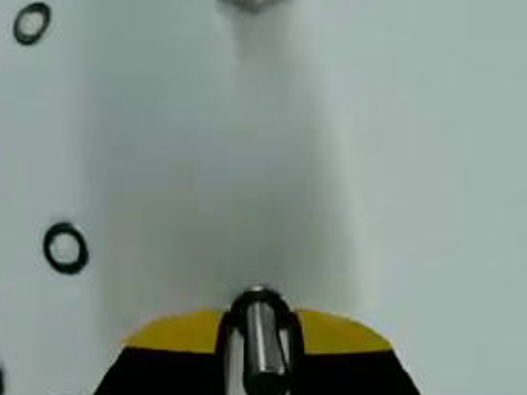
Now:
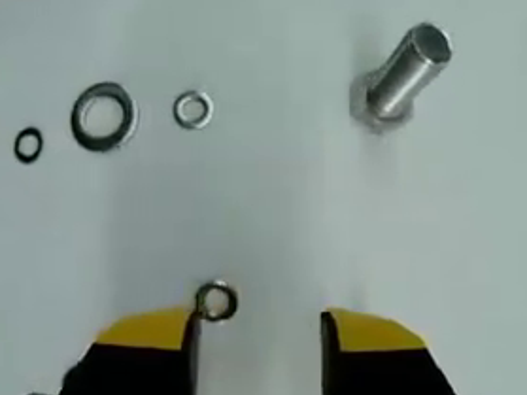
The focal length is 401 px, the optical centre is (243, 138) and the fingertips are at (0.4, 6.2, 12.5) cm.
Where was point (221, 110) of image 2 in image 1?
[71, 22]
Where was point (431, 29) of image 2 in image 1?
out of view
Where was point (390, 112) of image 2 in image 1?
out of view
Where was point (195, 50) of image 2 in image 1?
out of view
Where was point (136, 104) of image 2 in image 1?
out of view
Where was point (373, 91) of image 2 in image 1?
out of view
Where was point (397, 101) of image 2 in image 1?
out of view
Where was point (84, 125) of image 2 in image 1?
out of view
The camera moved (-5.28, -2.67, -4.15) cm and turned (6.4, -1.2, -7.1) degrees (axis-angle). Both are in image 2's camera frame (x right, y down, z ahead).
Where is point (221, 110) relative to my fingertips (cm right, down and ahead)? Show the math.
Match in image 1: (71, 22)
Lens distortion: too large to triangulate
Estimated depth ≈ 19.4 cm
Right of the camera = (x − centre x) × depth / focal length = (221 − 243) × 19.4 / 401 = -1.1 cm
Down from the camera = (y − centre y) × depth / focal length = (110 − 138) × 19.4 / 401 = -1.4 cm
From the fingertips = (right, down, depth) − fingertips = (-1.1, -1.4, 19.4) − (0.4, 6.2, 12.5) = (-1.5, -7.6, 6.9) cm
Between the fingers? no
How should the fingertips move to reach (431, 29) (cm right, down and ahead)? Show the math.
Match in image 1: out of view, so can't triangulate
Estimated depth ≈ 13.2 cm
Right of the camera ≈ 6.9 cm
Down from the camera ≈ -4.0 cm
From the fingertips = (right, down, depth) − fingertips = (6.9, -4.0, 13.2) − (0.4, 6.2, 12.5) = (6.5, -10.2, 0.7) cm
Between the fingers? no
